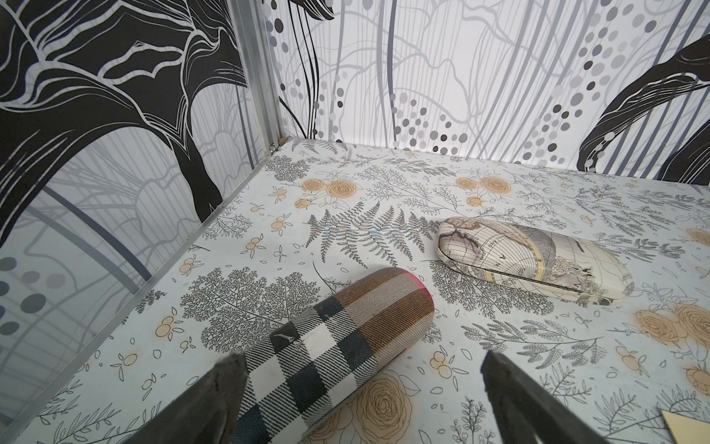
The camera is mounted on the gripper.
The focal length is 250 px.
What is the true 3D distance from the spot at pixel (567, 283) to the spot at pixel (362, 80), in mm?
367
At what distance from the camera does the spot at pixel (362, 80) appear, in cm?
40.2
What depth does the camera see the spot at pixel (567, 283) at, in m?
0.203
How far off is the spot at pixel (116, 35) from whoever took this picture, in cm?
22.5
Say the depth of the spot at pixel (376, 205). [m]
0.315
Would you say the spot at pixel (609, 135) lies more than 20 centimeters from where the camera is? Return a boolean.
True
